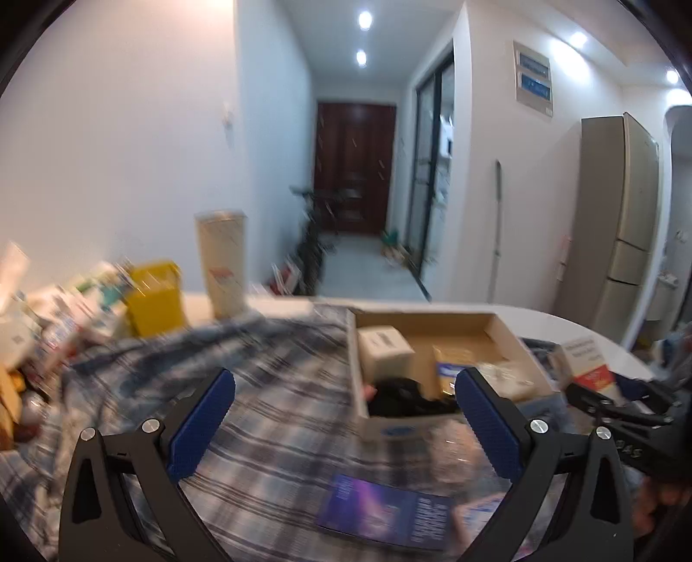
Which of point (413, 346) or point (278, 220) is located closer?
point (413, 346)

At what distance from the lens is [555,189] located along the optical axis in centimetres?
124.7

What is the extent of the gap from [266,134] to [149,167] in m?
1.219

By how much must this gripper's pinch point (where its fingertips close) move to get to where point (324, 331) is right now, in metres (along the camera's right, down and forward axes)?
(-0.028, 0.019, 0.225)

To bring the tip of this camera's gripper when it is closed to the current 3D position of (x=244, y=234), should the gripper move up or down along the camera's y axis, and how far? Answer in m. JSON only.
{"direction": "up", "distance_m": 0.124}

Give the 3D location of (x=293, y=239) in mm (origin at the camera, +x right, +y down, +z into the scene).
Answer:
(-576, -582, 2878)

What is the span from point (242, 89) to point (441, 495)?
1.633 meters

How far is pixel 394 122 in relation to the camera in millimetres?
3384

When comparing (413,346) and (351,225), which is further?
(351,225)

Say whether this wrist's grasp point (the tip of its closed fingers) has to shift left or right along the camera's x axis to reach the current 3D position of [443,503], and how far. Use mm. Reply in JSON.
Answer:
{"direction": "right", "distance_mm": 74}

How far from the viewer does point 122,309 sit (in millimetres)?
284

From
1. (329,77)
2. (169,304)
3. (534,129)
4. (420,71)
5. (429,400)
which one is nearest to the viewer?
(429,400)

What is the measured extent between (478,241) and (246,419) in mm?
1536

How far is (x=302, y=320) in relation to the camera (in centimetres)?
35.7

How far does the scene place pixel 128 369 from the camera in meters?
0.192

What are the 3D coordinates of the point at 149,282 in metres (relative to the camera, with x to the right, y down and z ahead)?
(-0.323, -0.015, 0.352)

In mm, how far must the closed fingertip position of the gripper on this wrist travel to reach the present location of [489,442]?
79

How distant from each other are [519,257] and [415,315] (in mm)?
1496

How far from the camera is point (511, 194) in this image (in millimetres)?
1291

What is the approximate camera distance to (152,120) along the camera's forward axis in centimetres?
50.9

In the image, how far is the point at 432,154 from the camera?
2150 millimetres

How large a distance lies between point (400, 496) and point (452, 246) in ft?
5.164

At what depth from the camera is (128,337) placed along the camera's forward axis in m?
0.293

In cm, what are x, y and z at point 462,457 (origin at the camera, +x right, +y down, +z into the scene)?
(9.5, 13.4, 17.0)

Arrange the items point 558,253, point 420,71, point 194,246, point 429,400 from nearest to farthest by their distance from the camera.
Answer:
point 429,400 < point 194,246 < point 558,253 < point 420,71

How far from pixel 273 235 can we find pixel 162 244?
4.711 feet

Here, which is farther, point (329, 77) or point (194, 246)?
point (329, 77)
